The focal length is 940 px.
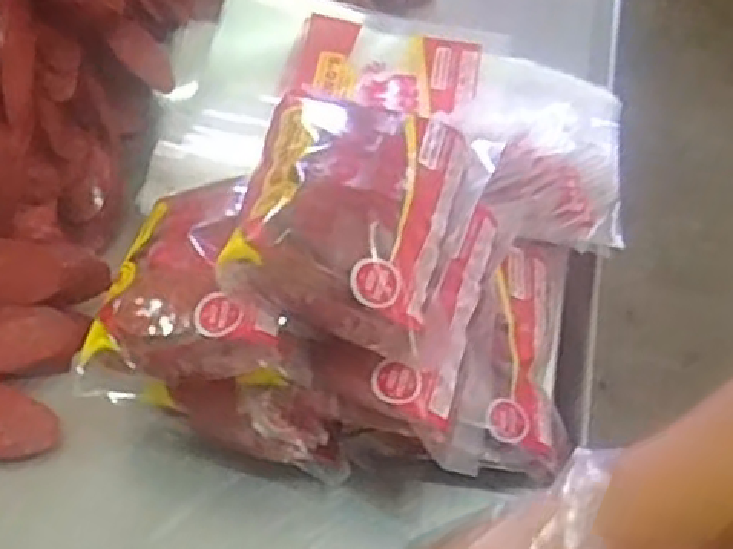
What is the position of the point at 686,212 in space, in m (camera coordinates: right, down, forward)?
(0.591, -0.114, 1.786)

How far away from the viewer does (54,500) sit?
437 mm

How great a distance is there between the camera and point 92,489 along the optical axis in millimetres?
444

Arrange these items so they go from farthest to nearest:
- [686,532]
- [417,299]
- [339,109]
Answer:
[339,109] → [417,299] → [686,532]

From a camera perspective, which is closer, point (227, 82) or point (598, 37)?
point (227, 82)

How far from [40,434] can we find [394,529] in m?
0.181

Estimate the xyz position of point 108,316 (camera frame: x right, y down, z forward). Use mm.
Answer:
(-115, 19, 409)

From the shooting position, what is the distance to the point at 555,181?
1.676 feet

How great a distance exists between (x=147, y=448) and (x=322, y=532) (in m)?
0.097

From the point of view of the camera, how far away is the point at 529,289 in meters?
0.504

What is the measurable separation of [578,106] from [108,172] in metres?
0.294

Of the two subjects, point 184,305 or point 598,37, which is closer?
point 184,305

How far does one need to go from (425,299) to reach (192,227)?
11.5cm

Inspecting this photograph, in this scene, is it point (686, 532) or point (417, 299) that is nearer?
point (686, 532)

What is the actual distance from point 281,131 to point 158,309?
0.101m

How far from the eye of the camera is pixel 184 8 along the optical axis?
0.580 metres

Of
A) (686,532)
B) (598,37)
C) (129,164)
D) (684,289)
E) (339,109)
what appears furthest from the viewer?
(684,289)

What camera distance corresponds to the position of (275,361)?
0.392 meters

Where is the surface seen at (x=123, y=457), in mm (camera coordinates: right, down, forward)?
(-121, 91, 456)

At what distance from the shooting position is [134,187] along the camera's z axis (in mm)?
564

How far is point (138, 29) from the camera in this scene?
1.819 feet

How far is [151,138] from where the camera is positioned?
567 millimetres

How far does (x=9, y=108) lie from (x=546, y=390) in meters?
0.314
